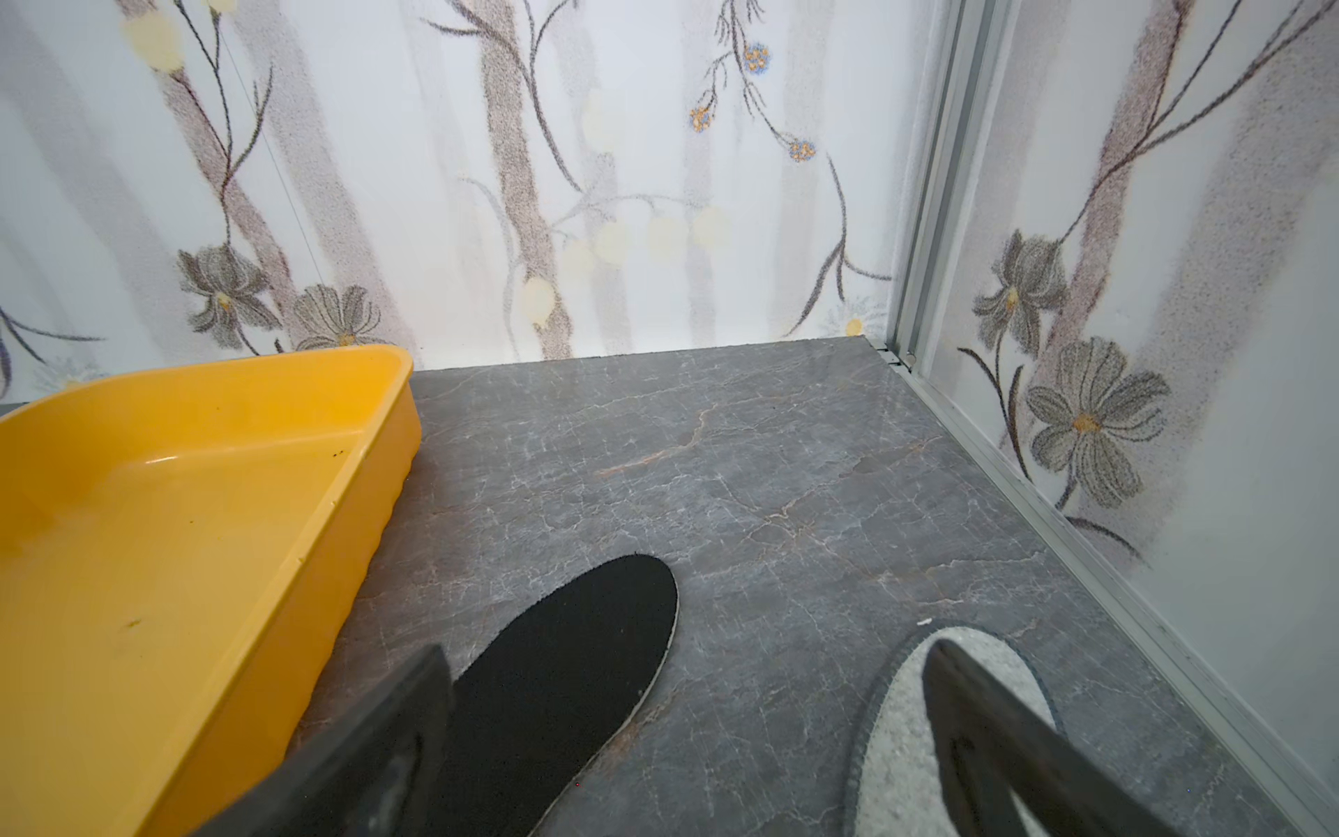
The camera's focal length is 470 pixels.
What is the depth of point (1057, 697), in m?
0.212
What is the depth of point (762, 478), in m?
0.334
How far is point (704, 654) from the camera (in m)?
0.234
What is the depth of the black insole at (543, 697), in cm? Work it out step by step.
True size ≈ 7.3 cm
Edges: (486, 648), (601, 747)
Size in pixels = sqrt((601 - 486)^2 + (747 - 648)^2) = 152 px
Distance from the camera = focal length * true size / size in pixels = 470 * 7.3 / 152 = 22.6 cm
